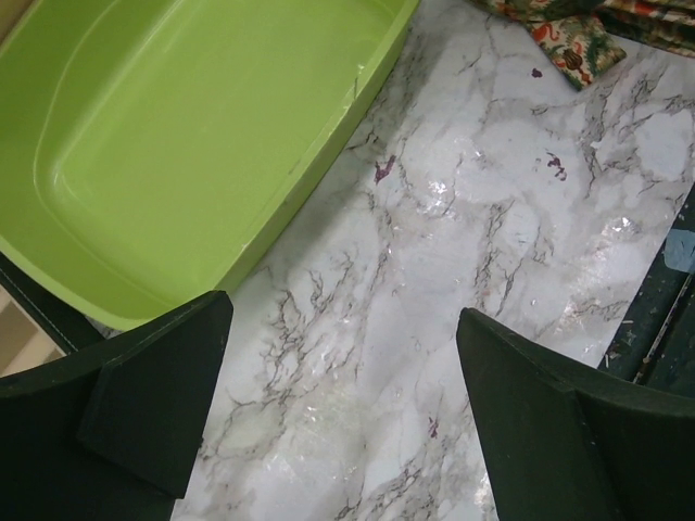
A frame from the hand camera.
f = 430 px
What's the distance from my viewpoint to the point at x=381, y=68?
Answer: The point at x=381, y=68 sits about 30.2 centimetres away.
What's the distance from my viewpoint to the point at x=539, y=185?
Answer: The point at x=539, y=185 sits about 32.7 centimetres away.
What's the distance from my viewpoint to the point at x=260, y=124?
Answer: The point at x=260, y=124 sits about 37.8 centimetres away.
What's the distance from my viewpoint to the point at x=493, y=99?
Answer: The point at x=493, y=99 sits about 34.7 centimetres away.
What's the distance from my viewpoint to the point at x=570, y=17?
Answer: The point at x=570, y=17 sits about 32.6 centimetres away.
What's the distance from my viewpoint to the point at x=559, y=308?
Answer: The point at x=559, y=308 sits about 30.7 centimetres away.
